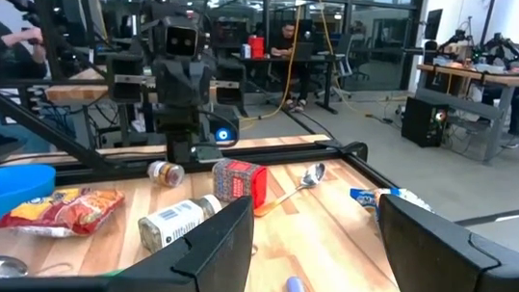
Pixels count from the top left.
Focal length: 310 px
(1) Loading items starting from the right side of the image, is the packet at 66,214 loaded after or before the small bottle at 165,225?
Solution: After
(2) Where should a robot be, right or left of the packet at 66,214, to pull it away from the side edge of the picture it's nearest?
Solution: Right
(3) If this photo were rotated 90 degrees clockwise, would the small bottle at 165,225 end up nearer the top or bottom?
Solution: Top
